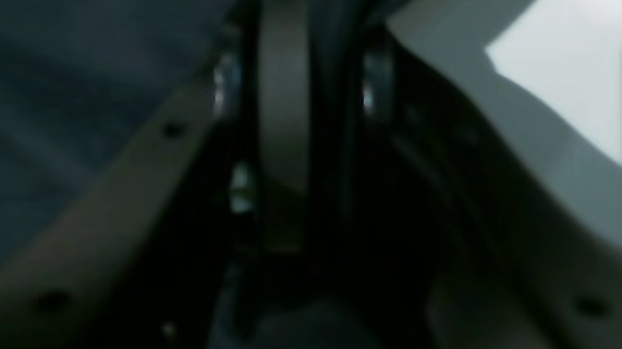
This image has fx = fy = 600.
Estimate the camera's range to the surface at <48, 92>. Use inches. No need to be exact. Depth: 7 in.
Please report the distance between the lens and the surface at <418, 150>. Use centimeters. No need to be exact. The surface at <418, 150> sits about 8 cm away.
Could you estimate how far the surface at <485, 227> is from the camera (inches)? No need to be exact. Depth: 3 in.
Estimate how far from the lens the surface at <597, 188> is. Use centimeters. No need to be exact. About 11 cm from the camera.
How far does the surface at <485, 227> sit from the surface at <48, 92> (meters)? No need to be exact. Close to 0.14 m.
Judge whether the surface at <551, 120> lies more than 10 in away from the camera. No.
